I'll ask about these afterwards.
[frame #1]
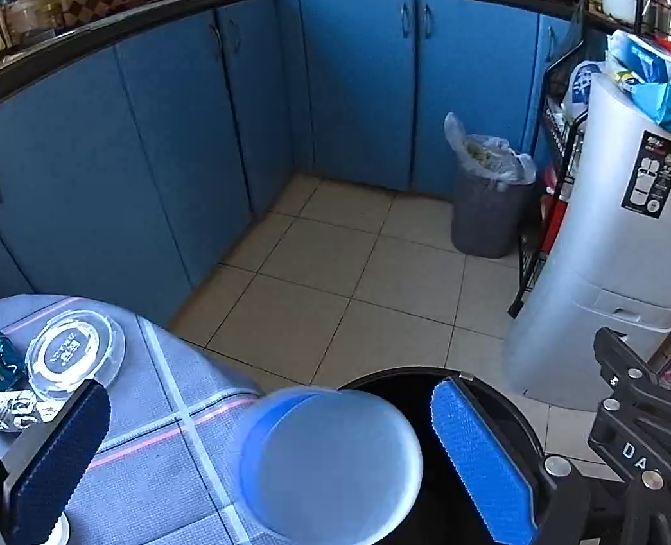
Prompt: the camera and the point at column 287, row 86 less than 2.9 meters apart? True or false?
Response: true

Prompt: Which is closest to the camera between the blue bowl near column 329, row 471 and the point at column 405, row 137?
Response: the blue bowl near column 329, row 471

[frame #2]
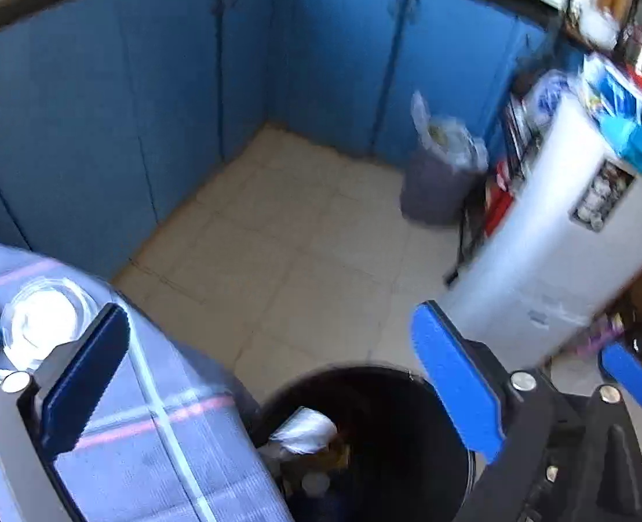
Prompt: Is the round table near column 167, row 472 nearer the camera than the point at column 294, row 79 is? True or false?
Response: true

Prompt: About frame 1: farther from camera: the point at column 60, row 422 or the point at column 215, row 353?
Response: the point at column 215, row 353

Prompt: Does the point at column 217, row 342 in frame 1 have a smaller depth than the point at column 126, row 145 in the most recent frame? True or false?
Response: false

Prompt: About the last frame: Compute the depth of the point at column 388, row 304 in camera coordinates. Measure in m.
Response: 1.030 meters

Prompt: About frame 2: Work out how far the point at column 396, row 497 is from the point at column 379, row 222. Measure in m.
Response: 0.948 meters

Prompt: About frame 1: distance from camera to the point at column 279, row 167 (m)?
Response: 1.394 meters

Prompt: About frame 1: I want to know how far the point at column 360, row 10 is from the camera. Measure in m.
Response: 1.031 meters

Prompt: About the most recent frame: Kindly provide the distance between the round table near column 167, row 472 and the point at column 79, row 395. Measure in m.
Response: 0.156 meters

